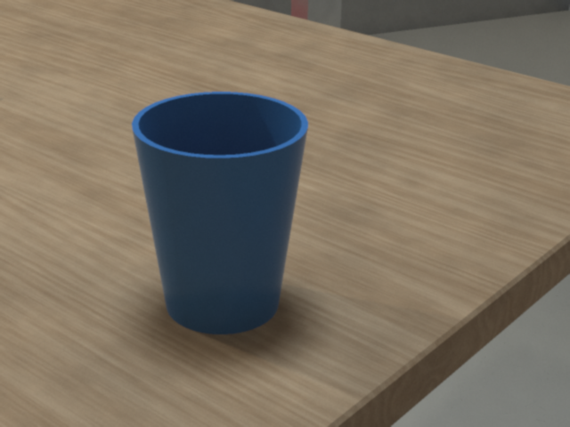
| foreground pick, pixel (222, 167) vs pixel (35, 212) | Pixel (222, 167) |
| foreground pick, the cup near (221, 203) vs pixel (97, 277) | The cup near (221, 203) |
| depth to pixel (236, 298) | 0.467 metres |
| the cup near (221, 203) to pixel (162, 156) straight line | 0.033 metres |
